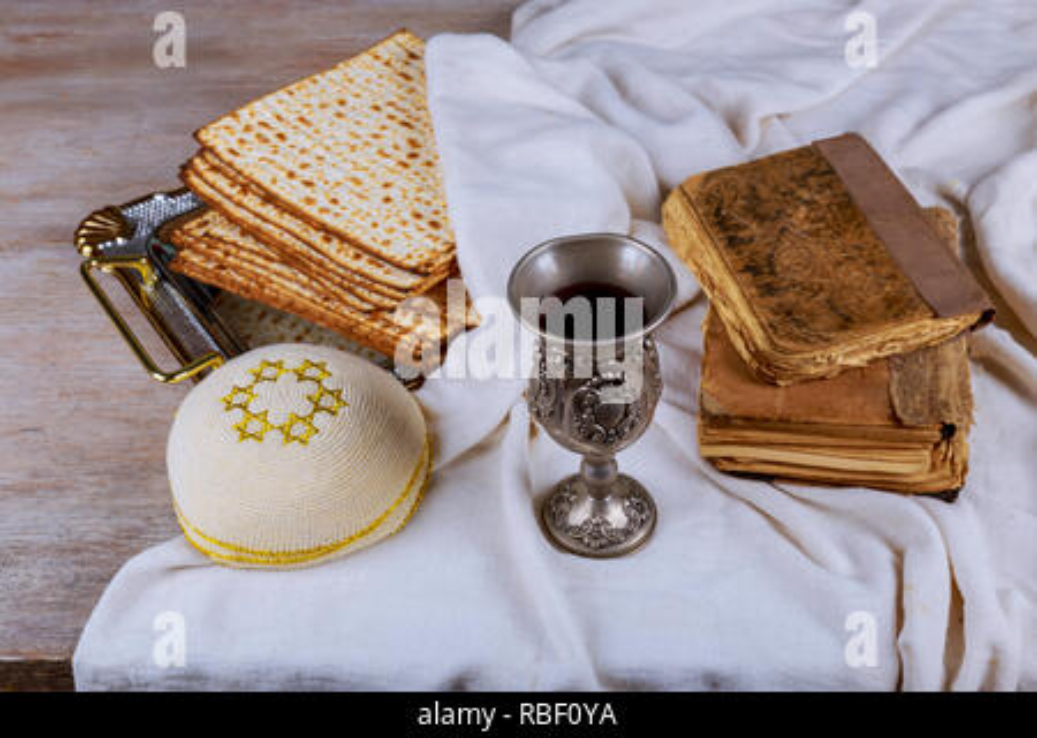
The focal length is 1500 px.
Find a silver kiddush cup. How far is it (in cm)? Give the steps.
Location: (595, 377)
Edge pixels: (591, 234), (600, 556)
Span in the image = √((600 - 591)² + (556 - 234)²) = 322 px
True span ≈ 14.9 cm
Distance = focal length × true span / span in the image = 1500 × 14.9 / 322 = 69.4 cm
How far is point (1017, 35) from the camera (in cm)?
107.6
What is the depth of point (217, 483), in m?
0.72
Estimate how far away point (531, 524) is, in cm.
75.7
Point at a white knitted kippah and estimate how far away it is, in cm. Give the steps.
Location: (296, 457)
Edge pixels: (171, 480), (425, 432)
Span in the image = √((425 - 171)² + (480 - 432)²) = 258 px
True span ≈ 12.6 cm
Distance = focal length × true span / span in the image = 1500 × 12.6 / 258 = 73.3 cm
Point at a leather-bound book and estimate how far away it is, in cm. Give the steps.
Location: (821, 261)
Edge pixels: (664, 206), (989, 319)
Span in the image = √((989 - 664)² + (319 - 206)²) = 344 px
True span ≈ 18.0 cm
Distance = focal length × true span / span in the image = 1500 × 18.0 / 344 = 78.5 cm
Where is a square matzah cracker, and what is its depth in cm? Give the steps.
Location: (351, 155)
Edge pixels: (261, 98), (452, 238)
Span in the image = √((452 - 261)² + (238 - 98)²) = 237 px
True span ≈ 14.8 cm
Distance = focal length × true span / span in the image = 1500 × 14.8 / 237 = 93.7 cm
